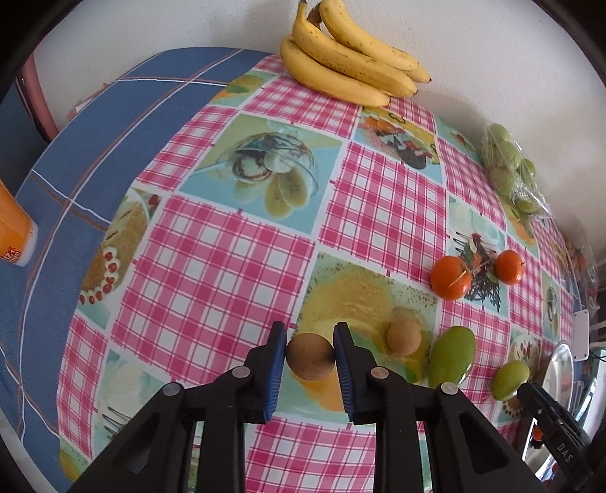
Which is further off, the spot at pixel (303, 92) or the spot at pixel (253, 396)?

spot at pixel (303, 92)

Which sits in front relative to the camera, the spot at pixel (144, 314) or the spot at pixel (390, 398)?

spot at pixel (390, 398)

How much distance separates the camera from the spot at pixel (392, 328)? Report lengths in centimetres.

15.1

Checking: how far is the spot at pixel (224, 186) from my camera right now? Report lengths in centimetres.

17.2

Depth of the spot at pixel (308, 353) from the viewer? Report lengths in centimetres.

10.5

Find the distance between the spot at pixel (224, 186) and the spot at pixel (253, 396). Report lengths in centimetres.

15.9

